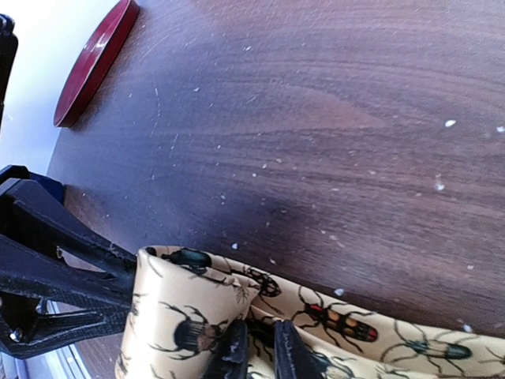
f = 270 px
My fingers need to get to the red plate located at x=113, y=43. Left or right, up or down, forward or back, by how much each (millimetres)?

left 221, up 160, forward 327

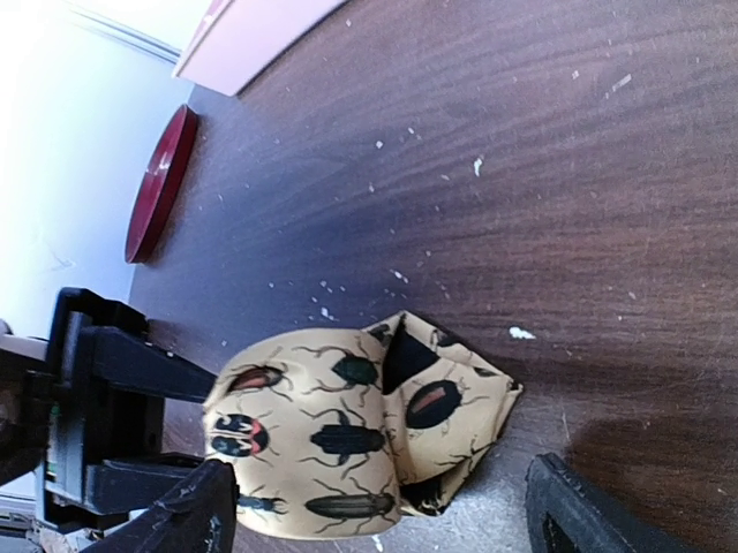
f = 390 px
My fingers need to get to the pink box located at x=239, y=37. Left or right, up or down, forward or back, by how much each (millimetres)?

left 134, up 173, forward 322

